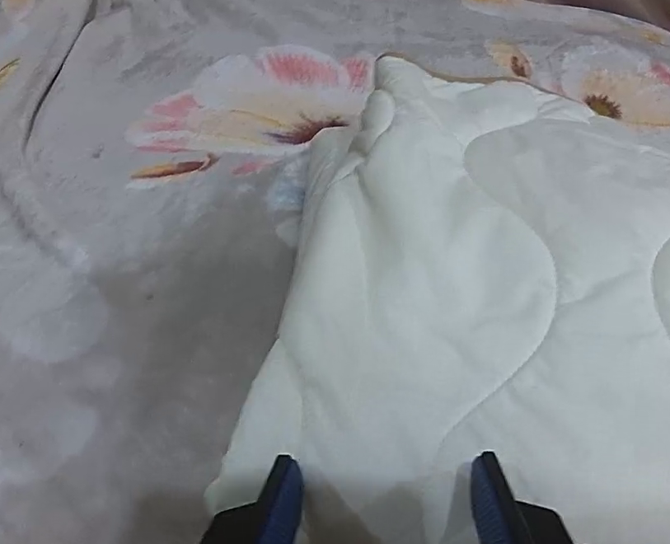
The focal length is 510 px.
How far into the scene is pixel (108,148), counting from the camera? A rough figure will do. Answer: 12 inches
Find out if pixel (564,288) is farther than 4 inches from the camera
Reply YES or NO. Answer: YES
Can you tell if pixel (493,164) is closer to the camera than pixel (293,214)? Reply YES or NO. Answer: YES
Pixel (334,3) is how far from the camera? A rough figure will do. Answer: 18 inches
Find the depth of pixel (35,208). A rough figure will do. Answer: 10 inches
